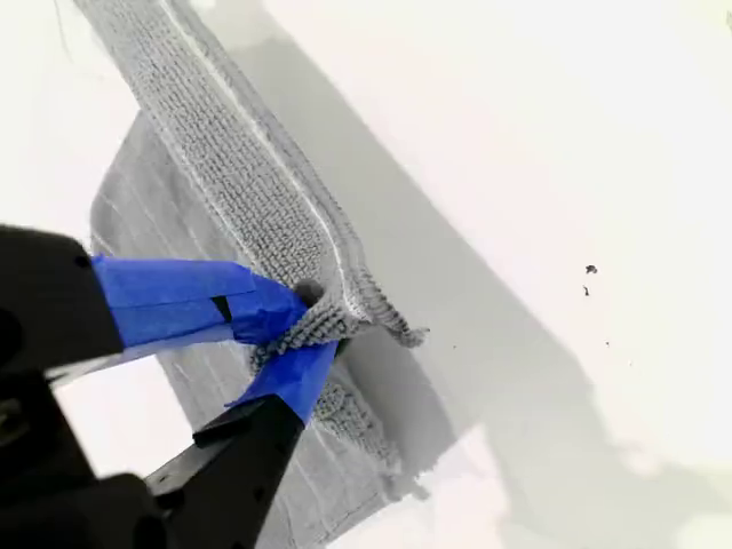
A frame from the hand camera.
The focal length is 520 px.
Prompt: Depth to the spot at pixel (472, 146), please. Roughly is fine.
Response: around 17cm

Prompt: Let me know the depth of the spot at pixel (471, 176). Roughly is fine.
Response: around 18cm

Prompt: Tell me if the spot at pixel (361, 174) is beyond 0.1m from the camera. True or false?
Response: true

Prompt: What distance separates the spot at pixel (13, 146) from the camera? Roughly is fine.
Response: around 36cm

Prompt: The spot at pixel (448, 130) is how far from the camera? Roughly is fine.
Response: around 18cm

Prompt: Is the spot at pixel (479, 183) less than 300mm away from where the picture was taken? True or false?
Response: true

